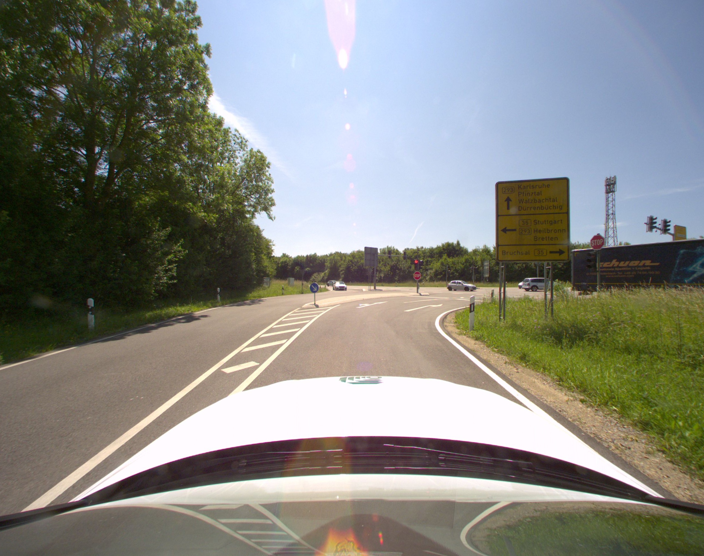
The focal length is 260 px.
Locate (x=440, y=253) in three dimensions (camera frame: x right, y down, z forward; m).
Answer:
(24.52, -6.54, 77.45)

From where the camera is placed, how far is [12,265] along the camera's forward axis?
8142mm

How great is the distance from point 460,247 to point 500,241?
72.1 meters

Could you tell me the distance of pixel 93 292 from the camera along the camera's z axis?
37.3 ft

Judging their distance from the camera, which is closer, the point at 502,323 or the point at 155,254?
the point at 502,323

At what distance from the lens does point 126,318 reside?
9.81 metres

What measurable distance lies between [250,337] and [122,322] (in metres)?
5.72

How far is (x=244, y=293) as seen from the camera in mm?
24760

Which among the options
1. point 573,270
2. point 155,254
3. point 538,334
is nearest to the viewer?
point 538,334

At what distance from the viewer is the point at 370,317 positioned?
10412 millimetres

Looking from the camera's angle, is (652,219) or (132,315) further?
(652,219)

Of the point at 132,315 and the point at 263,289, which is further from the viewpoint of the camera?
the point at 263,289

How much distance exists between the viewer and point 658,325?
548cm

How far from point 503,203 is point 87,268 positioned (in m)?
15.7

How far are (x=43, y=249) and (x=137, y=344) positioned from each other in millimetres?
6842

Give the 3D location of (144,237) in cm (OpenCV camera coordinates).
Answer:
(-1150, -211, 1427)

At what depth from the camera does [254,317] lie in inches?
415

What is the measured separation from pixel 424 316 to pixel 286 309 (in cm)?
696

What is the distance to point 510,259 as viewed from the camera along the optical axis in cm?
804

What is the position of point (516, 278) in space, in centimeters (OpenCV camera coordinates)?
(3815, 52, 6287)

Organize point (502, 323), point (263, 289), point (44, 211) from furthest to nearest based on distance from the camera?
1. point (263, 289)
2. point (44, 211)
3. point (502, 323)

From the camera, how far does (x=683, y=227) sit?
25.1 meters

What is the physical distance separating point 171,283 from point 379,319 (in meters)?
14.3
